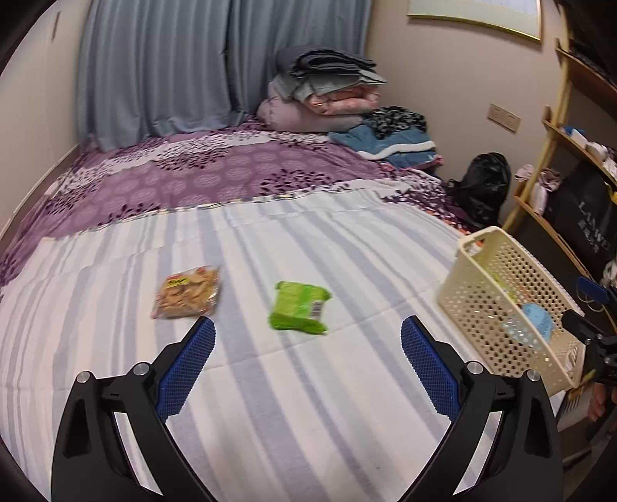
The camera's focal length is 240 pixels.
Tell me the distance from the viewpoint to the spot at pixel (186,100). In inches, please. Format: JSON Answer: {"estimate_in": 39.8}
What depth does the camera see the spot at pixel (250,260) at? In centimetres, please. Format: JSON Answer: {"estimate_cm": 37.1}
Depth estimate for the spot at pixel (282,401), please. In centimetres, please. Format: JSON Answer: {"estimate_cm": 20.9}
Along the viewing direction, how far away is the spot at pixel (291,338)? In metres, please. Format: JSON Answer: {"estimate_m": 0.269}
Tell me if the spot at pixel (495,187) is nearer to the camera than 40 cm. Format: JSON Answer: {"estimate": false}
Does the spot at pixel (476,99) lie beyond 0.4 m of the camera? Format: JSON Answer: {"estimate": true}
